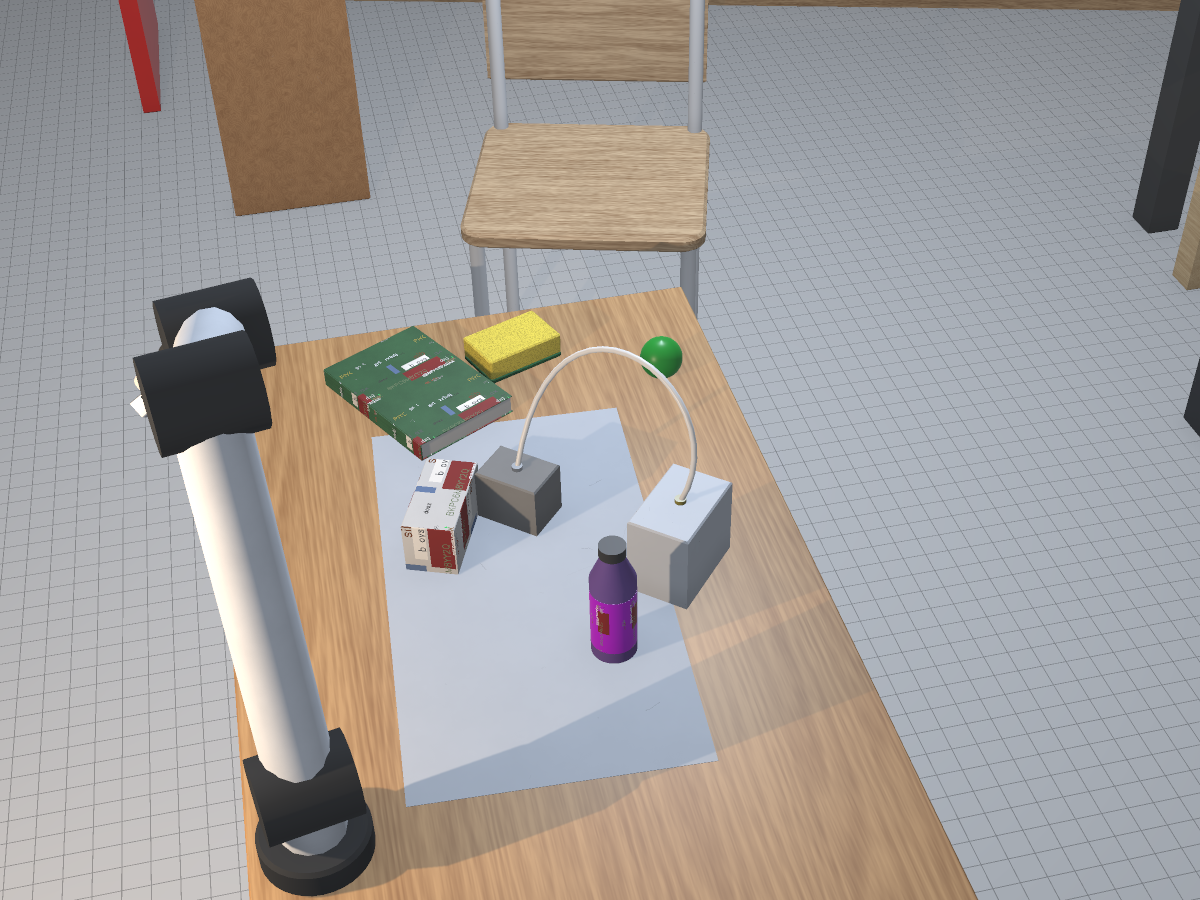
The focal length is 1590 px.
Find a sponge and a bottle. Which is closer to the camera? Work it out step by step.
Sponge: pixel (512, 346), depth ≈ 212.1 cm
Bottle: pixel (613, 603), depth ≈ 166.6 cm
Compare the depths: 166.6 < 212.1
Answer: bottle
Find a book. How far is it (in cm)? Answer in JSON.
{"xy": [418, 392], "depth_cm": 206.4}
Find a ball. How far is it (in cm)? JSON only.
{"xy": [662, 355], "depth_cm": 208.0}
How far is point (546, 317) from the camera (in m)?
2.23
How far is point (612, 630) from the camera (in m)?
1.69
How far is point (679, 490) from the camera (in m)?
1.79
